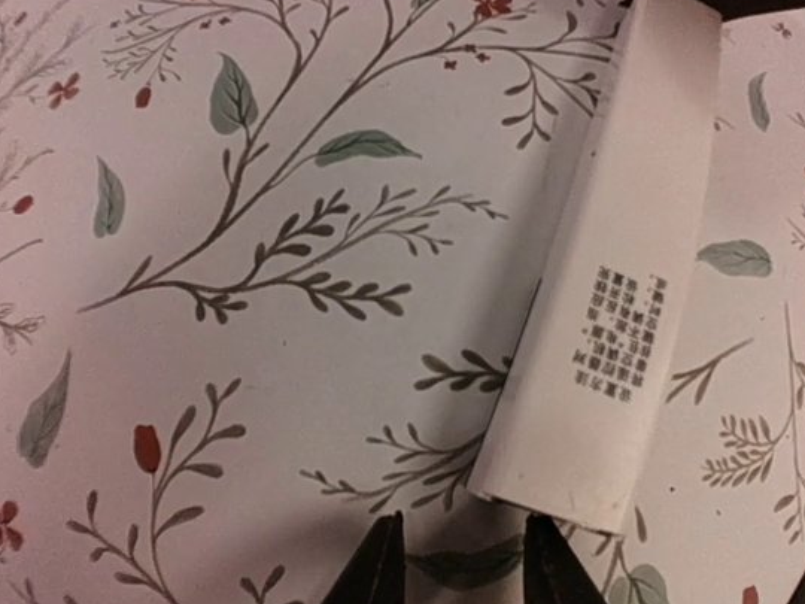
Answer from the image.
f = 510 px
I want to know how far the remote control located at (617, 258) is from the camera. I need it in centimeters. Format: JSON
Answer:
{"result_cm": 9.7}
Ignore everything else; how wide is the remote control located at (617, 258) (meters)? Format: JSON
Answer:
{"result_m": 0.029}
